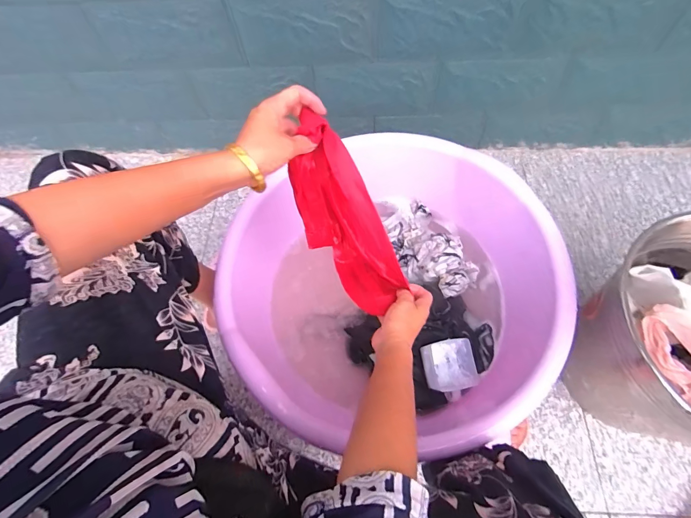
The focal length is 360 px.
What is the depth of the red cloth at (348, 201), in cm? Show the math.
Edge pixels: (300, 115), (388, 310)
Physical size ≈ 29.5 cm
Size in pixels = sqrt((388 - 300)^2 + (310 - 115)^2) = 214 px
Depth = focal length * physical size / size in pixels = 360 * 29.5 / 214 = 49.6 cm
